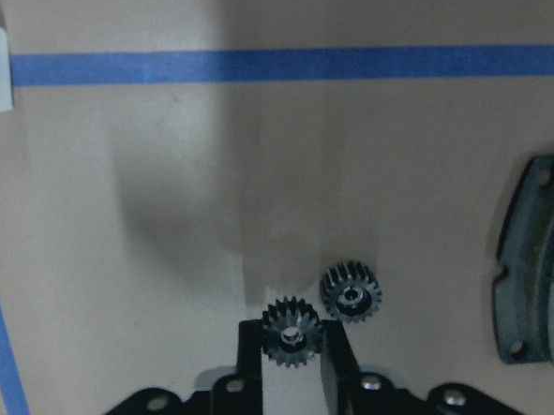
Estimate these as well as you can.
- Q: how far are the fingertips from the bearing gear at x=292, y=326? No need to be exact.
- 13 mm
